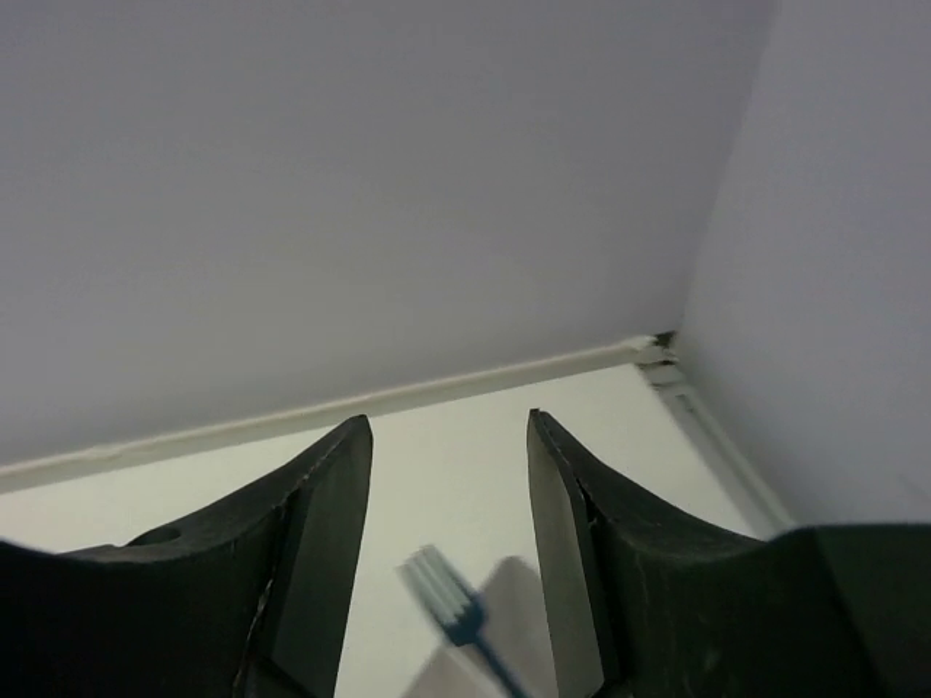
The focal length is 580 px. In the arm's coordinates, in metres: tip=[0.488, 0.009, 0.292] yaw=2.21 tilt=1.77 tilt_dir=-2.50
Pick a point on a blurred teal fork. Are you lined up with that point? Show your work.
Blurred teal fork: at (454, 612)
Going straight down, the gripper lands at: (469, 676)
Offset right in the picture: about -0.006 m
Offset up in the picture: about 0.022 m
Picture right, in the arm's axes = (cos(yaw), sin(yaw)) = (cos(2.21), sin(2.21)) = (-0.597, 0.803)
Picture up, in the arm's axes = (-sin(yaw), cos(yaw)) = (-0.803, -0.597)
Move = offset right * picture right + offset up * picture up = -0.006 * (-0.597, 0.803) + 0.022 * (-0.803, -0.597) = (-0.014, -0.018) m
Goal = tip + move = (0.488, 0.009) + (-0.014, -0.018) = (0.474, -0.009) m
Distance to move = sqrt((-0.014)^2 + (-0.018)^2) = 0.023 m
Lined up (within 0.02 m)? 0.023 >= 0.02, so no
